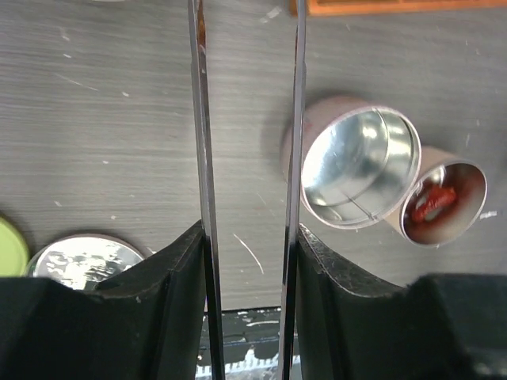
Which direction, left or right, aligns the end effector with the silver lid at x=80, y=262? Left.
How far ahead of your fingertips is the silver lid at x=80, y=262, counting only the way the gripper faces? 0.081m.
